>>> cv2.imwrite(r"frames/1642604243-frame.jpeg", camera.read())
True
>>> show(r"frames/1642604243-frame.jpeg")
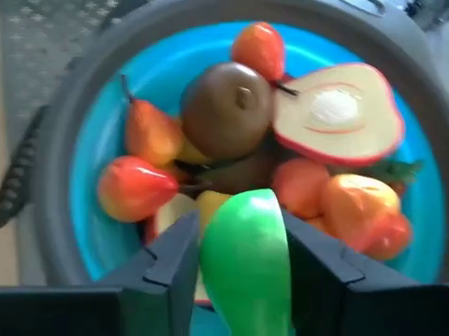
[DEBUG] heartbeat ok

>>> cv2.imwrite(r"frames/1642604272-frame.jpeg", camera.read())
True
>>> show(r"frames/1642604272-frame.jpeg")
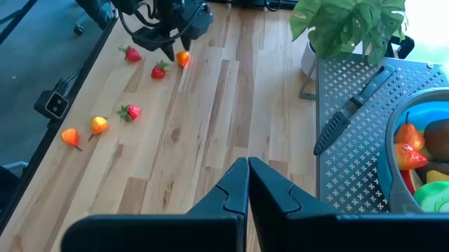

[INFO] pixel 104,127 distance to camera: 0.466 meters
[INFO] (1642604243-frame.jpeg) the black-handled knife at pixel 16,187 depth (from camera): 0.179 meters
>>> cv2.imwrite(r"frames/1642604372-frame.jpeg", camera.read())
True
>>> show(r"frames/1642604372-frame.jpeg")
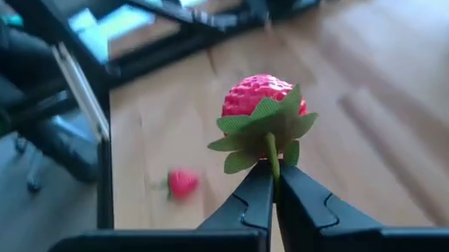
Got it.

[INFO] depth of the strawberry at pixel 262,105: 0.099 meters
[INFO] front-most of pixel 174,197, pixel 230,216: Pixel 230,216
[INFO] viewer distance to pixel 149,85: 0.490 meters
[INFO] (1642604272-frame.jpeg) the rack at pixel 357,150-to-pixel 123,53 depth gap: 0.257 meters
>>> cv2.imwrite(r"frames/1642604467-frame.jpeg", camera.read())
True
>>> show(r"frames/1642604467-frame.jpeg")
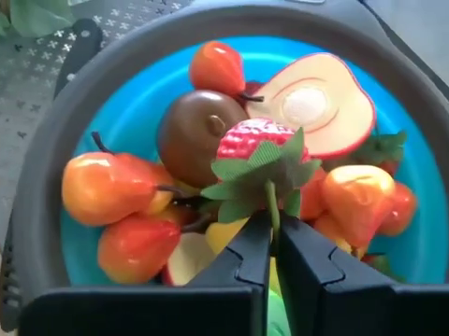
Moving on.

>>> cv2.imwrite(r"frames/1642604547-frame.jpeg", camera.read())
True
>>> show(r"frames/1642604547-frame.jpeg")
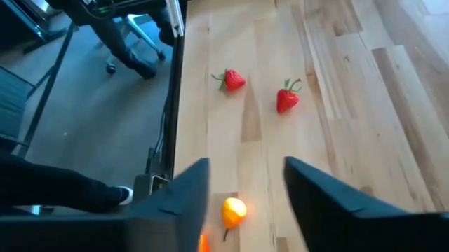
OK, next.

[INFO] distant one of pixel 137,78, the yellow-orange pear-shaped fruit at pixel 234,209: Pixel 137,78
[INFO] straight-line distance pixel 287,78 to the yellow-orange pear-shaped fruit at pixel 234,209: 0.214 meters
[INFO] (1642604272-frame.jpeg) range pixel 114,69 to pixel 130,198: 0.321 meters
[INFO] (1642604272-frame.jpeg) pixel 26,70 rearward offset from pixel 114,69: 1.028 meters
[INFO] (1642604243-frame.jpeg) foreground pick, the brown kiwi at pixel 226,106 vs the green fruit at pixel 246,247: The green fruit
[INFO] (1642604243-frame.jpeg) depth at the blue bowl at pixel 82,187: 0.130 meters
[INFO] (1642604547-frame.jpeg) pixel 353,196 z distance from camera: 0.066 meters
